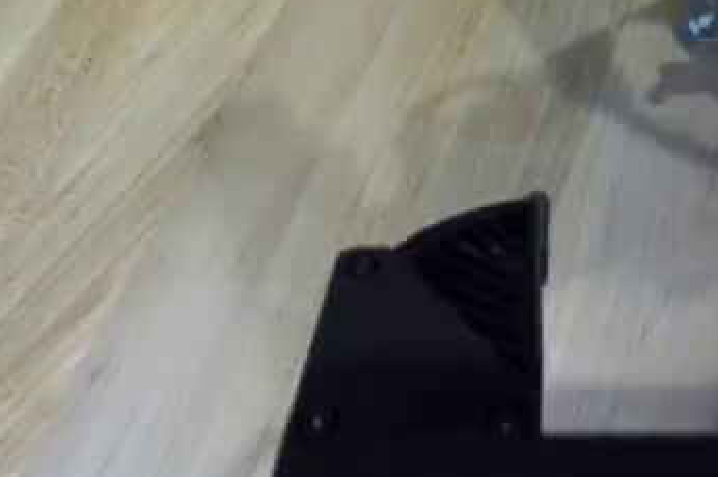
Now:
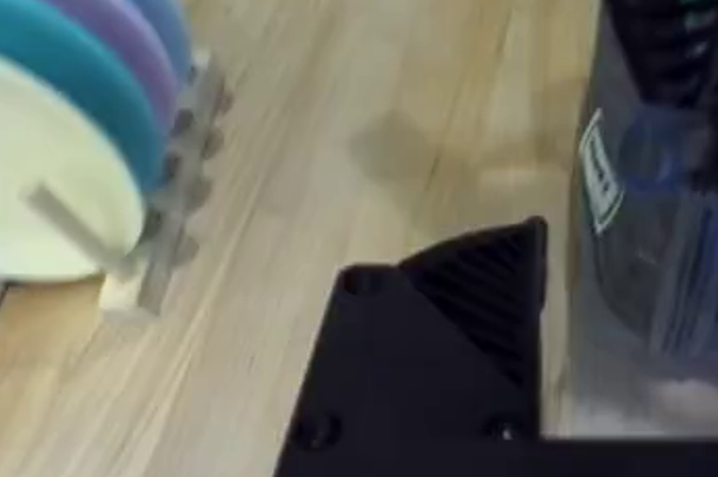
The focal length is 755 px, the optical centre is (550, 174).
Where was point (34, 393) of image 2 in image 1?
out of view
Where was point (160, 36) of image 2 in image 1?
out of view
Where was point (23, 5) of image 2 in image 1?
out of view
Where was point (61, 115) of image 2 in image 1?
out of view
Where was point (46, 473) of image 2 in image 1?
[182, 19]
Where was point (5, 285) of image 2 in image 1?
out of view
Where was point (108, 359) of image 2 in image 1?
out of view
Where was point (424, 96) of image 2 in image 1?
out of view
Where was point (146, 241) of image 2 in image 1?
out of view
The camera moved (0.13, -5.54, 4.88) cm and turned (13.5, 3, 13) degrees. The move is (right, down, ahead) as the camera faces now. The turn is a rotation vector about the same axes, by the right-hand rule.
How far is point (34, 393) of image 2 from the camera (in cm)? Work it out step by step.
Match in image 1: out of view, so can't triangulate
Estimated depth: about 27.6 cm
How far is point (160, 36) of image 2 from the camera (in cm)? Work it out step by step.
Match in image 1: out of view, so can't triangulate
Estimated depth: about 28.9 cm
